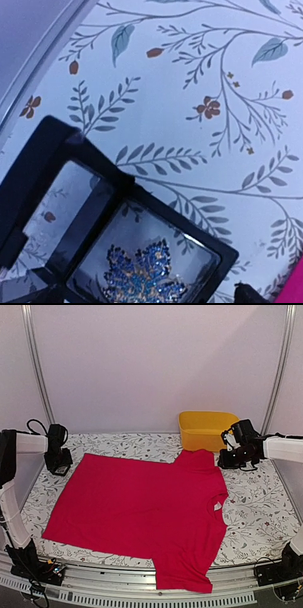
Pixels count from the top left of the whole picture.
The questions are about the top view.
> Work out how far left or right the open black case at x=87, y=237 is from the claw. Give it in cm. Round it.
3 to the left
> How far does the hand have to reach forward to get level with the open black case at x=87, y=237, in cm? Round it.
4
